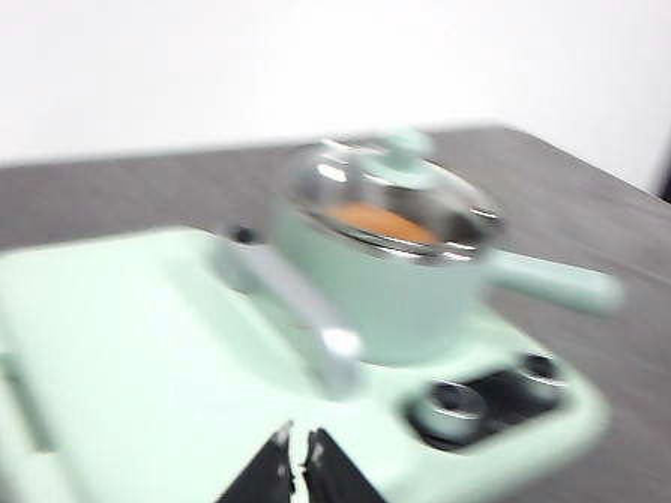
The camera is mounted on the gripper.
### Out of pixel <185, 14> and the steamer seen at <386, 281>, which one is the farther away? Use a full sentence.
Of pixel <185, 14> and the steamer seen at <386, 281>, the more distant from the viewpoint is pixel <185, 14>.

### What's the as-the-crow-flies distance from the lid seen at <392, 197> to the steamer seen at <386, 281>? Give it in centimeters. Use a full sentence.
From the lid seen at <392, 197> to the steamer seen at <386, 281> it is 6.9 centimeters.

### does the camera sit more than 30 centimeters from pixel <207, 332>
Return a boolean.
True

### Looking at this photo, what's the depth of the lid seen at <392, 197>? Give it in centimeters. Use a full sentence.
The estimated depth of the lid seen at <392, 197> from the camera is 45.9 centimeters.

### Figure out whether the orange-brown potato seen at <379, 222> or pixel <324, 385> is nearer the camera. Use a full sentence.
Of the orange-brown potato seen at <379, 222> and pixel <324, 385>, the one nearer the lens is pixel <324, 385>.

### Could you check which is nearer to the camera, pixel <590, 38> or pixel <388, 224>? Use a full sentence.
Of pixel <590, 38> and pixel <388, 224>, nearest the camera position is pixel <388, 224>.

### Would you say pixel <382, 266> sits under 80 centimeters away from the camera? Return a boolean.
True

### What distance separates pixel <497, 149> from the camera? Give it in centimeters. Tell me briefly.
Pixel <497, 149> has a depth from the camera of 106.2 centimeters.

